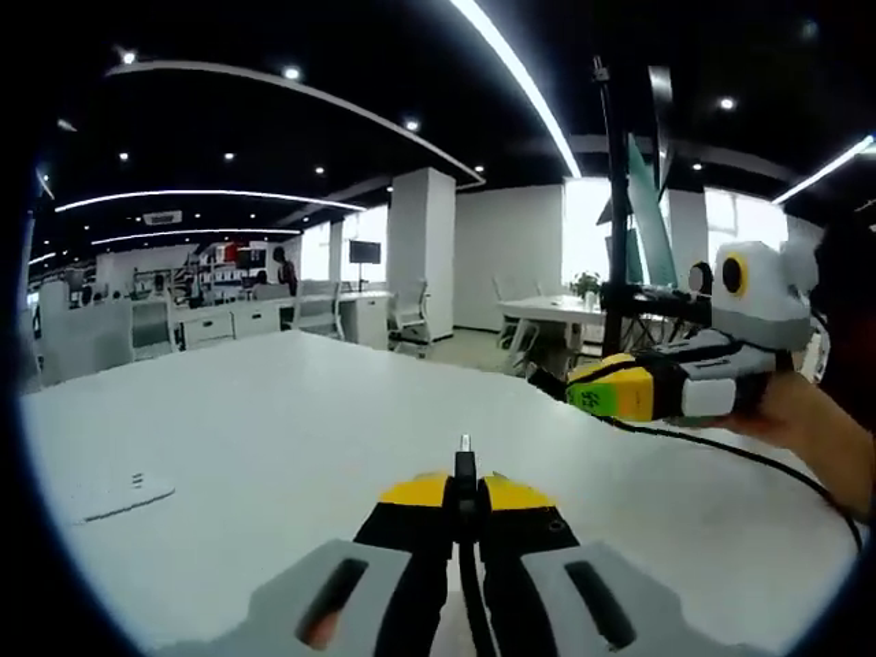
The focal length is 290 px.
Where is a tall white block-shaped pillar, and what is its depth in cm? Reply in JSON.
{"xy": [420, 225], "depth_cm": 384.9}
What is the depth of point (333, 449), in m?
0.235
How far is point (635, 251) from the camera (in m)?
1.003
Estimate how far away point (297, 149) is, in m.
2.994
